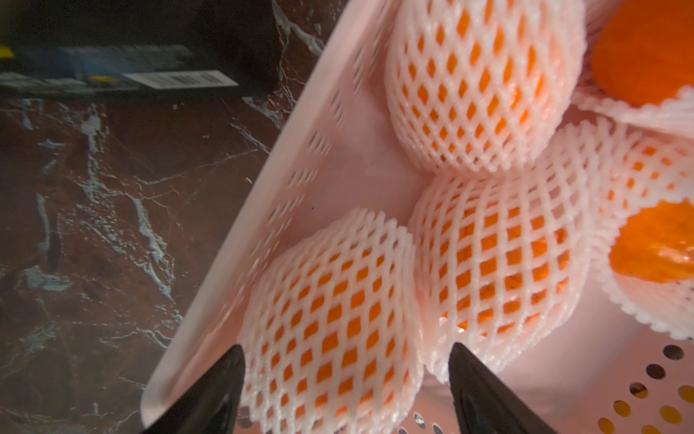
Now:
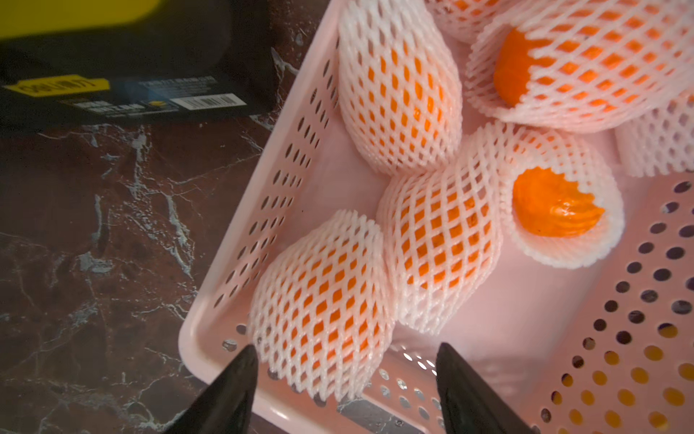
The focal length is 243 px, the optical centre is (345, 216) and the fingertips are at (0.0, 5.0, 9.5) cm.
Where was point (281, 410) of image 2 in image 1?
out of view
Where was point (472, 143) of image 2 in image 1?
[559, 145]
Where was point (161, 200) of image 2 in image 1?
[127, 204]
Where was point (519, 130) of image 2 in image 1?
[632, 135]
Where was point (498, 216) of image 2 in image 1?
[587, 254]
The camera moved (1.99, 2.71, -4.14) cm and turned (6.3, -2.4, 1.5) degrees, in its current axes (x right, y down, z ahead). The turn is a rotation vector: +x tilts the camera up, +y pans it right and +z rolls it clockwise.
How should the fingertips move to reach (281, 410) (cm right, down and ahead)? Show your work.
Match in image 1: out of view, so can't triangulate
Depth by eye ≈ 12.4 cm
Right of the camera ≈ -3.3 cm
Down from the camera ≈ 9.3 cm
From the fingertips = (right, down, depth) - fingertips = (-3.3, 9.3, 12.4) - (0.0, 5.0, 9.5) = (-3.3, 4.3, 2.9) cm
Between the fingers? no
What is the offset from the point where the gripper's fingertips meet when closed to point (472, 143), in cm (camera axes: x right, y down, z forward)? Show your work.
Match in image 1: (559, 145)
Lens distortion: small
Without the rotation = (559, 145) rotated by (-6.3, 2.4, -1.5) degrees = (570, 165)
Parallax in x = 570 - 472 = 98 px
Pixels from centre = 570 - 345 = 225 px
Depth = (focal length · move right - pixels from centre · move ahead) / parallax = (243 · 1.99 - 225 · (-4.14)) / 98 = (483.57 - (-931.5)) / 98 = 1415.07 / 98 = 14.4 cm
Right of the camera ≈ 7.5 cm
Down from the camera ≈ -4.1 cm
From the fingertips = (right, down, depth) - fingertips = (7.5, -4.1, 14.4) - (0.0, 5.0, 9.5) = (7.5, -9.1, 4.9) cm
Between the fingers? no
